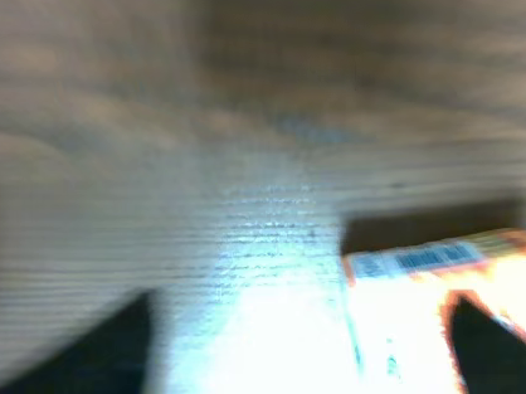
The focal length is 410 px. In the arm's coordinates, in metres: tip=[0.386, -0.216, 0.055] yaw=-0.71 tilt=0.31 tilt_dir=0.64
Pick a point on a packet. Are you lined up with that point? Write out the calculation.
Packet: pixel (498, 267)
Going straight down, the gripper lands at: (284, 230)
Error right in the picture ≈ 0.069 m
Error up in the picture ≈ -0.005 m
Picture right, in the arm's axes = (cos(yaw), sin(yaw)) = (cos(-0.71), sin(-0.71)) = (0.758, -0.652)
Picture up, in the arm's axes = (-sin(yaw), cos(yaw)) = (0.652, 0.758)
Move = error right * picture right + error up * picture up = 0.069 * (0.758, -0.652) + (-0.005) * (0.652, 0.758) = (0.049, -0.049) m
New position = tip + move = (0.386, -0.216) + (0.049, -0.049) = (0.435, -0.265) m
Length of the move = sqrt(0.049^2 + (-0.049)^2) = 0.069 m
Lined up (within 0.02 m)? 0.069 >= 0.02, so no
